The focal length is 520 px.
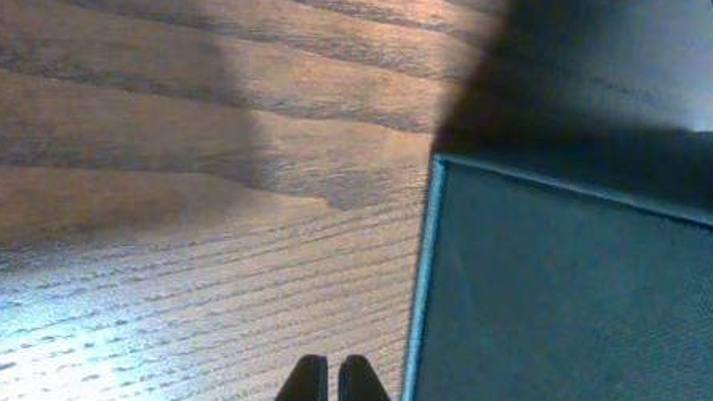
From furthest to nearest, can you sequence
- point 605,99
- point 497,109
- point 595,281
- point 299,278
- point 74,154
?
point 605,99, point 497,109, point 299,278, point 595,281, point 74,154

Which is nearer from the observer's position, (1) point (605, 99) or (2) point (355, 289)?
(2) point (355, 289)

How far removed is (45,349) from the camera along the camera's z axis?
0.316ft

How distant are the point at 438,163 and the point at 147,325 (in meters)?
0.089

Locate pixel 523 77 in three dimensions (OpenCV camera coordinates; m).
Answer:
(0.054, -0.040, 0.169)

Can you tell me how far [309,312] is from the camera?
13.7 centimetres

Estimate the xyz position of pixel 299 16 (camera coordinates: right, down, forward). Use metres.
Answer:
(-0.012, -0.040, 0.112)

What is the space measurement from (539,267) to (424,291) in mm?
47

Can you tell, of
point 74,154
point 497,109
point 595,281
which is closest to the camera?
point 74,154

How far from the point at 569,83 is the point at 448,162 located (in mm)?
70

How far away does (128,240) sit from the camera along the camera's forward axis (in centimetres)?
10.1

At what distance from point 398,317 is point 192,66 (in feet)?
0.324

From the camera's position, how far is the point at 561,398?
12.0 cm

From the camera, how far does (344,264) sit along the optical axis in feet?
0.462

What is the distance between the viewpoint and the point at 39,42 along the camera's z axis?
0.083m

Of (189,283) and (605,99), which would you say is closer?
(189,283)

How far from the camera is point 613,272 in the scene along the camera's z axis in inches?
4.30

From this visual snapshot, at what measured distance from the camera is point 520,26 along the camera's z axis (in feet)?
0.531

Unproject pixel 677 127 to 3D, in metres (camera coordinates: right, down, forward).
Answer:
(0.155, -0.036, 0.258)

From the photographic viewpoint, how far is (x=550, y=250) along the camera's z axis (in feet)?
0.394

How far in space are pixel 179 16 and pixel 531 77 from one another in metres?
0.119

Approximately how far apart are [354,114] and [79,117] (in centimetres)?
6.3

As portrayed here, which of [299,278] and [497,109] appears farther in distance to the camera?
[497,109]
